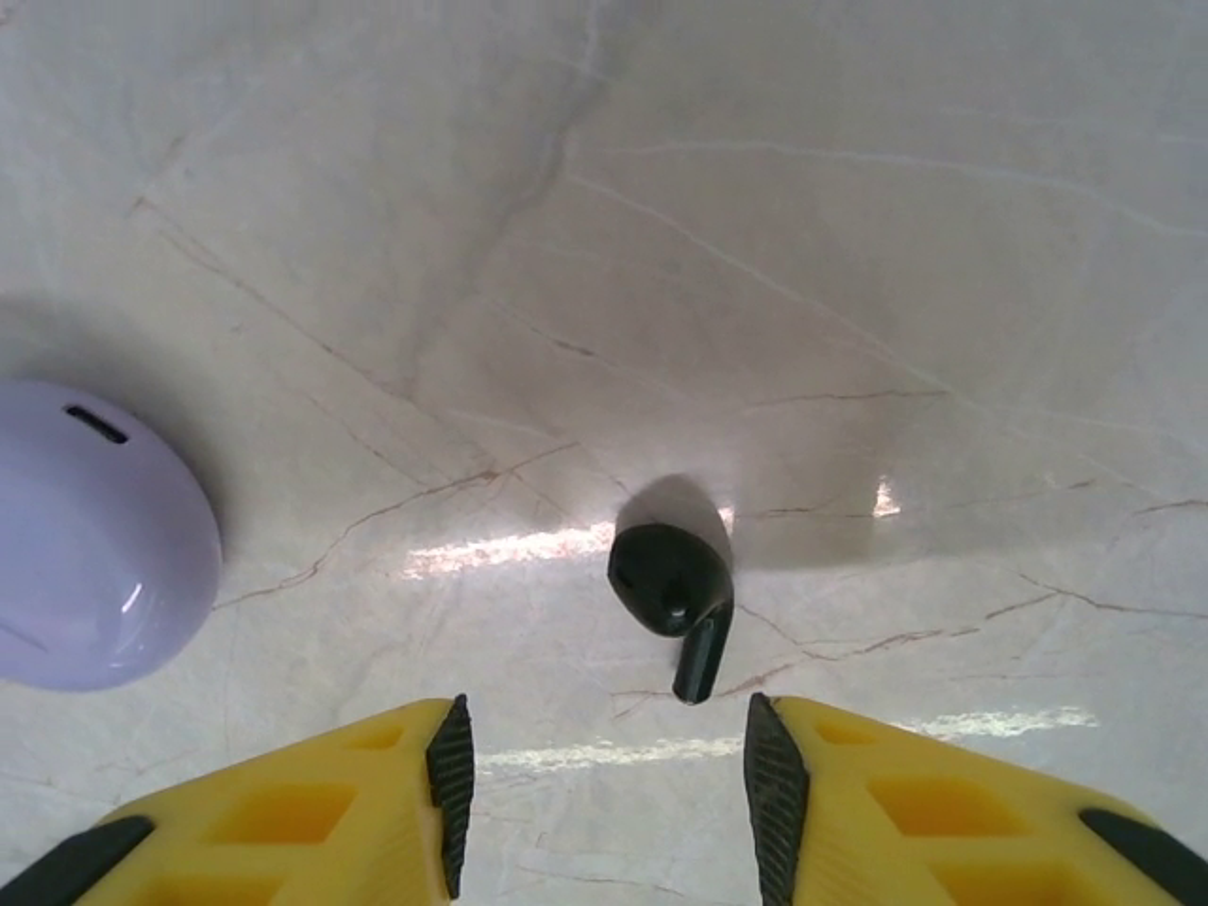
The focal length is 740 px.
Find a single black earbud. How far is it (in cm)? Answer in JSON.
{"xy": [672, 587], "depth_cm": 10.1}
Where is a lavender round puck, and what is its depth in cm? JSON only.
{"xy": [85, 538], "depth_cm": 9.9}
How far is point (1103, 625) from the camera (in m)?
0.106
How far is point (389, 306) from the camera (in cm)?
9.8
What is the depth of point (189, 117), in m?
0.091
